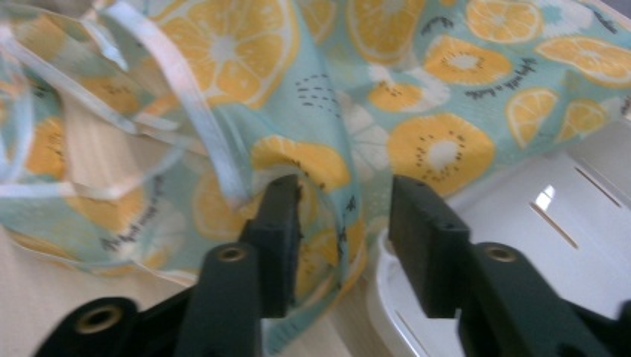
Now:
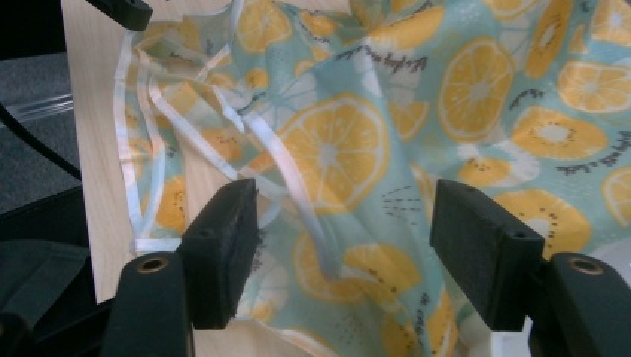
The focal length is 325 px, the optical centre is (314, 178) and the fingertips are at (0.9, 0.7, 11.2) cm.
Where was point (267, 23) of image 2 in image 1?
out of view
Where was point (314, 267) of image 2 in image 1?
[212, 207]
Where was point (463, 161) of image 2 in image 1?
[374, 83]
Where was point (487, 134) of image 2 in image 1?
[399, 58]
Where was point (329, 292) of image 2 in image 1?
[225, 229]
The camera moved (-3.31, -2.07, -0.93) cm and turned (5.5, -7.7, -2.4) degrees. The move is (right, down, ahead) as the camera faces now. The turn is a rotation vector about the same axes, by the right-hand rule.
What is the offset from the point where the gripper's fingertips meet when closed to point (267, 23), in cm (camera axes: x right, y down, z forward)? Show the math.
Match in image 1: out of view, so can't triangulate
Depth by eye ~ 25.4 cm
Right of the camera ~ -3.8 cm
Down from the camera ~ -12.2 cm
From the fingertips = (right, down, depth) - fingertips = (-3.8, -12.2, 25.4) - (0.9, 0.7, 11.2) = (-4.7, -12.9, 14.2) cm
Would the fingertips close on that exact spot? no
